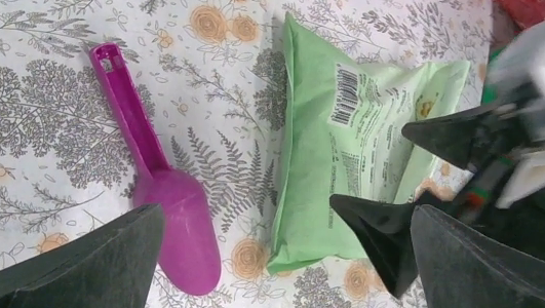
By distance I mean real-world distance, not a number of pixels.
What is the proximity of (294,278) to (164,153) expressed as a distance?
7.30 inches

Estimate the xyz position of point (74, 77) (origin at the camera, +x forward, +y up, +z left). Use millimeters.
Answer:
(373, 63, 164)

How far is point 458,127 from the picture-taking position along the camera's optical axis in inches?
11.30

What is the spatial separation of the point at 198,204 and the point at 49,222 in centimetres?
11.4

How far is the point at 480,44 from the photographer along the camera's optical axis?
0.720 meters

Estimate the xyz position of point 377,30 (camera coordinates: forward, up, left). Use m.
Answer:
(0.585, 0.165, -0.140)

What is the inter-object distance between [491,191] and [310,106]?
0.267 meters

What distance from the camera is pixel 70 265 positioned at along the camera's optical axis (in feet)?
0.305

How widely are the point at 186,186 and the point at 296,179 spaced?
0.376 ft

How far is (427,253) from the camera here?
132 mm

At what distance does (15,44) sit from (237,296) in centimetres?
28.6

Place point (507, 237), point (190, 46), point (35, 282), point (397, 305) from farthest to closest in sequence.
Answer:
1. point (397, 305)
2. point (190, 46)
3. point (507, 237)
4. point (35, 282)

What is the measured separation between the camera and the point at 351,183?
469 millimetres

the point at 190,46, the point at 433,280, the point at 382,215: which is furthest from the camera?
the point at 190,46

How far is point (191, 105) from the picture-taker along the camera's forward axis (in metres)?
0.425

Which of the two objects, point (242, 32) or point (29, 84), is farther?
point (242, 32)

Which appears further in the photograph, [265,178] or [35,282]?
[265,178]

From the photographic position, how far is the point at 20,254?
1.096ft

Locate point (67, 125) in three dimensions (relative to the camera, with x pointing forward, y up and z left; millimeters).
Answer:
(364, 23, 166)

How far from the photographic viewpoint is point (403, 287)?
0.256 metres

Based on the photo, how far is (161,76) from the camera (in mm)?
414

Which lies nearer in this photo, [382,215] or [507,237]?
[507,237]

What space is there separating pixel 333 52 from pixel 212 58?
0.127m
